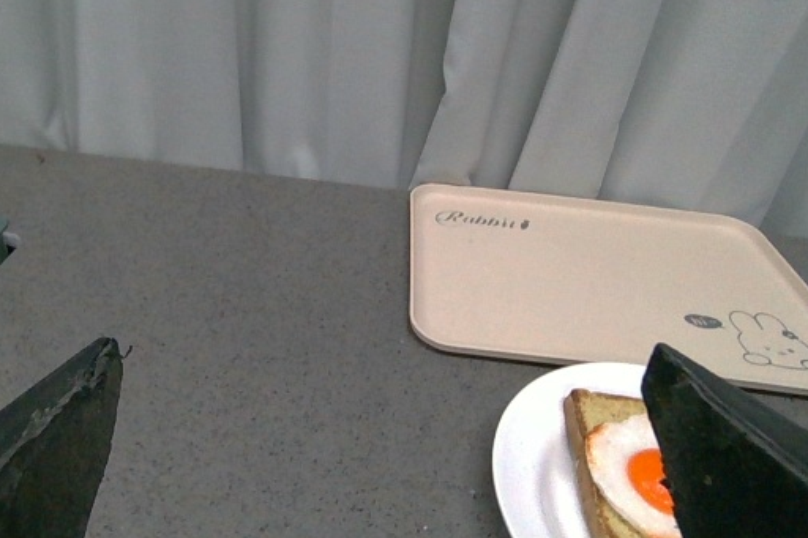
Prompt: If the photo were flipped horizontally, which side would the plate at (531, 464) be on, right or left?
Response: left

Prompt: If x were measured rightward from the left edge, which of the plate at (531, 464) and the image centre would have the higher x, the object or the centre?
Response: the object

